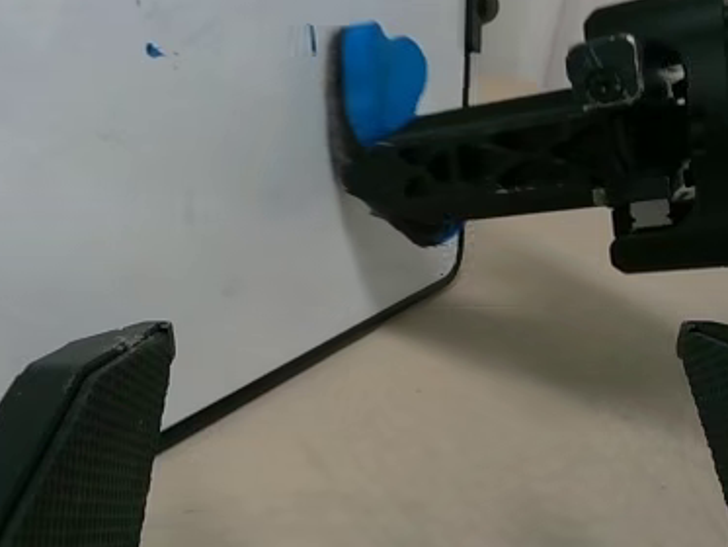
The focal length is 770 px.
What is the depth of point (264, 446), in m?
0.184
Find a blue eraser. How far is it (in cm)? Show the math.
Pixel: (381, 69)
Edges: (383, 32), (383, 137)
Size in pixels = 137 - 32 = 105 px
True size ~ 2.6 cm
Distance from the camera = focal length * true size / size in pixels = 770 * 2.6 / 105 = 19.1 cm
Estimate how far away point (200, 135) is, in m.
0.159
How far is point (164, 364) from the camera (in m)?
0.099
